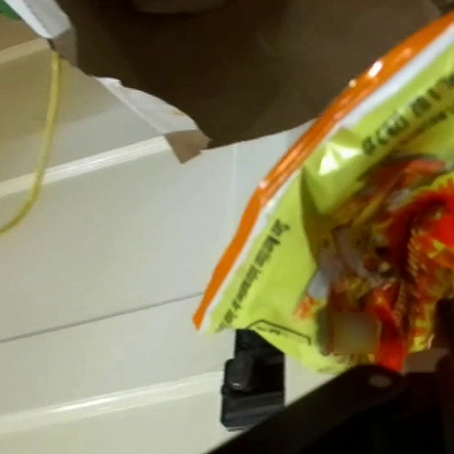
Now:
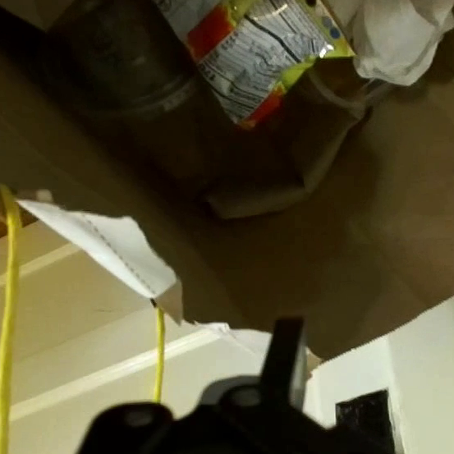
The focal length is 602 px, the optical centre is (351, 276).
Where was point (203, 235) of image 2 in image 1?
[117, 22]
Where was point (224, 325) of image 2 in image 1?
[117, 81]
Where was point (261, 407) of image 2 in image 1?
on the gripper
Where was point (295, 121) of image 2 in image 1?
out of view
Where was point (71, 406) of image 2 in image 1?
[1, 203]
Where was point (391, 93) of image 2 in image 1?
out of view
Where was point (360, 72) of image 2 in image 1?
out of view
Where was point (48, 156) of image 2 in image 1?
out of view
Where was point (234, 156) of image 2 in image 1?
out of view
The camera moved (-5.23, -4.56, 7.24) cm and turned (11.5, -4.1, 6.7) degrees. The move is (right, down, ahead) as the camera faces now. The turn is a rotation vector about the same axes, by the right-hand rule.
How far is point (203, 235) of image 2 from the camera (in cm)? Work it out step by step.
Same point in image 1: (117, 22)
Lens distortion: small
With the camera's turn undone = (117, 22) rotated by (-11.5, 4.1, -6.7) degrees = (158, 183)
Shift in y = 183 - 235 = -52 px
Pixels from centre = 183 - 276 = -93 px
Depth = (focal length · move down - pixels from centre · move ahead) / shift = (602 · (-4.56) - (-93) · 7.24) / (-52) = (-2745.12 - (-673.32)) / (-52) = -2071.8 / (-52) = 39.8 cm
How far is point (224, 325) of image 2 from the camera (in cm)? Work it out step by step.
Same point in image 1: (117, 81)
Lens distortion: small
With the camera's turn undone = (117, 81) rotated by (-11.5, 4.1, -6.7) degrees = (160, 235)
Shift in y = 235 - 325 = -90 px
Pixels from centre = 235 - 276 = -41 px
Depth = (focal length · move down - pixels from centre · move ahead) / shift = (602 · (-4.56) - (-41) · 7.24) / (-90) = (-2745.12 - (-296.84)) / (-90) = -2448.28 / (-90) = 27.2 cm
